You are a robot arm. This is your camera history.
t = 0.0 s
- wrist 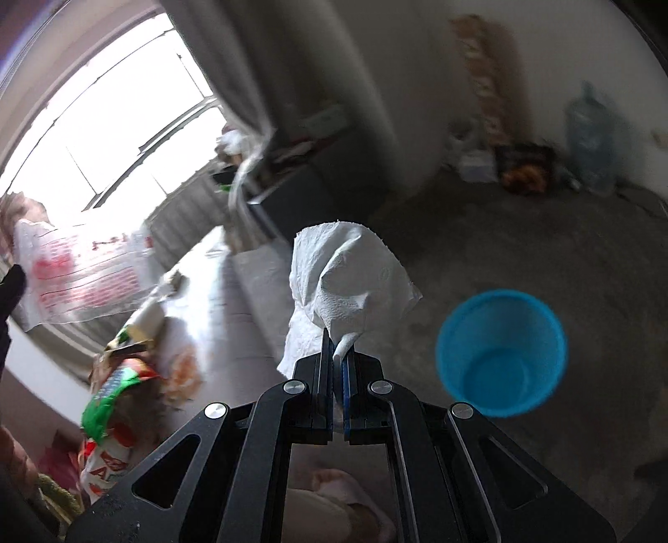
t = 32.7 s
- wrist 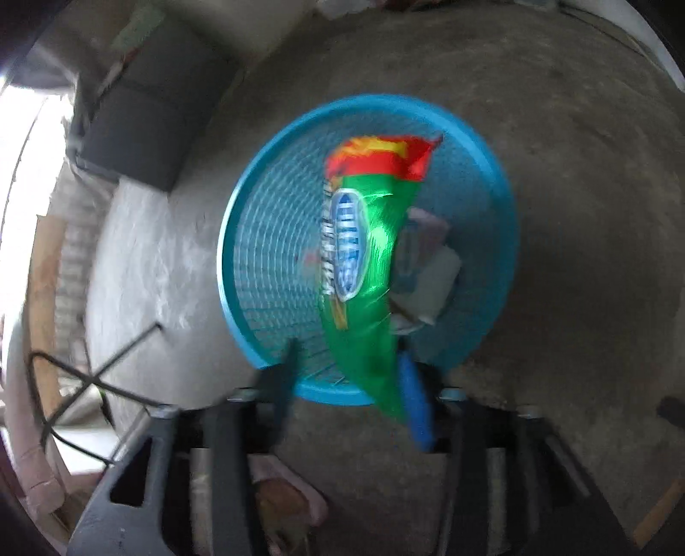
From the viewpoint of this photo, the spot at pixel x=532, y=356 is 305 mm away.
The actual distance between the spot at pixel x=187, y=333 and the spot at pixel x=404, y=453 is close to 588 mm.
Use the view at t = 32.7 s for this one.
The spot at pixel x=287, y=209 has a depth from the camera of 257 mm.
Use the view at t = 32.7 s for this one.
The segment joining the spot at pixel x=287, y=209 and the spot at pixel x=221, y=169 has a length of 544 mm.
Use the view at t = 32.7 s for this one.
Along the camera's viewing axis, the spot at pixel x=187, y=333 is 593 mm out.
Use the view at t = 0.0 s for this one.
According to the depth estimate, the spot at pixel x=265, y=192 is 921 mm from the camera.
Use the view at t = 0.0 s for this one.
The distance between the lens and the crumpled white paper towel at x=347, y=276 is 125 mm.
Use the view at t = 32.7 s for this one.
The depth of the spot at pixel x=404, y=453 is 358 mm.
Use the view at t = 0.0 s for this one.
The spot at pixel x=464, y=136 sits 1113 mm from the camera.
